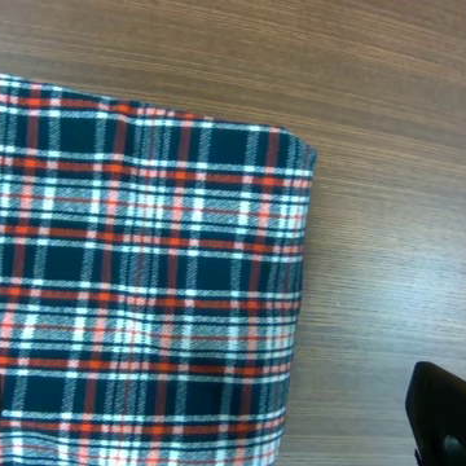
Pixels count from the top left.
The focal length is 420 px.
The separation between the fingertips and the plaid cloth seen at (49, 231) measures 16.6 centimetres.
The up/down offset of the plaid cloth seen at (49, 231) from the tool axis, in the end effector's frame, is 2.9 centimetres down.
